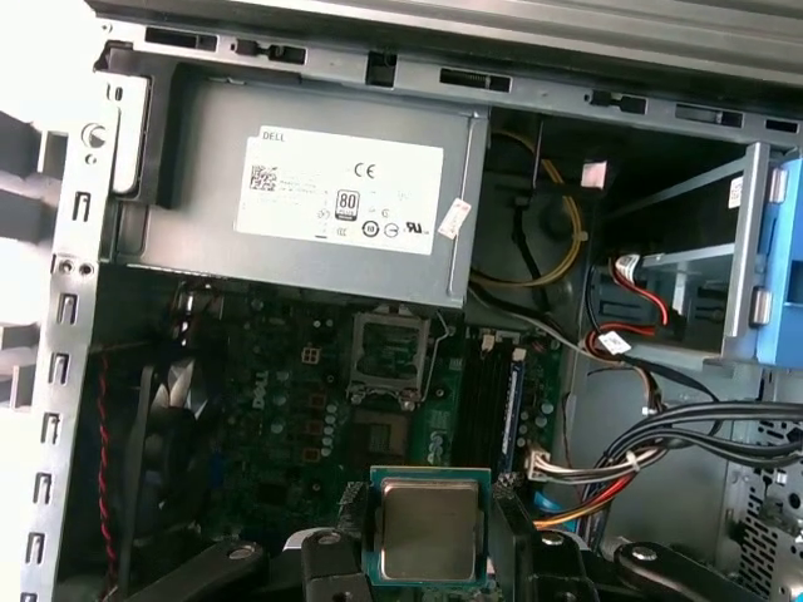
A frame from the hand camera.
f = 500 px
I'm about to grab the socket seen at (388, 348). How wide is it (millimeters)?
I'd put it at 50 millimeters.
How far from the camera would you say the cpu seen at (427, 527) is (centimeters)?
Looks like 15.1 centimeters.
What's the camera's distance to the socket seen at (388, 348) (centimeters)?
34.0 centimeters or so.
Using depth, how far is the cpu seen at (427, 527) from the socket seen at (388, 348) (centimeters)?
Straight line: 19.3 centimeters.
